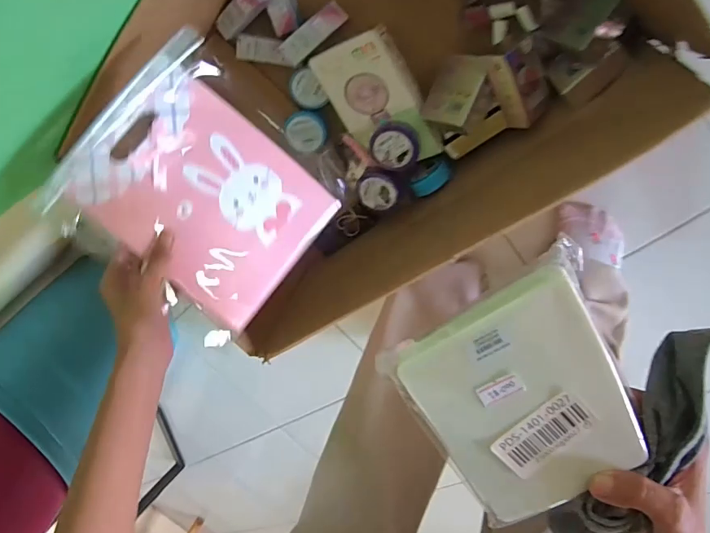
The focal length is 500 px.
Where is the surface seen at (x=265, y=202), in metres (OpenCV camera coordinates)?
(-0.076, -0.056, 0.424)

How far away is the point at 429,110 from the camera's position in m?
0.506

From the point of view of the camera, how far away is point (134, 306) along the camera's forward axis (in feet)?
1.179

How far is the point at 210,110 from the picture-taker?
0.399 metres

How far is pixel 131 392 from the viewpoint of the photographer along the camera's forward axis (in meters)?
0.327

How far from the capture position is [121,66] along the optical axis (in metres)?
0.421

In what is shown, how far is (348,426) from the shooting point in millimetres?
439

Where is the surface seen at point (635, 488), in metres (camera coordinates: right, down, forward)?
(0.143, 0.104, 0.203)

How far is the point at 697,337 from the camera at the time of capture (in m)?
0.207

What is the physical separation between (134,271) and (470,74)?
14.26 inches

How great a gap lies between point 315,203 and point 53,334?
53.3 cm

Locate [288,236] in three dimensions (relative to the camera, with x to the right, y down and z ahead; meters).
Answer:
(-0.058, -0.026, 0.435)

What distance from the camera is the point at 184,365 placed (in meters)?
1.087

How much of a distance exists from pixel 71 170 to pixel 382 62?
12.39 inches

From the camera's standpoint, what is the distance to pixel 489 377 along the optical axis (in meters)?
0.218
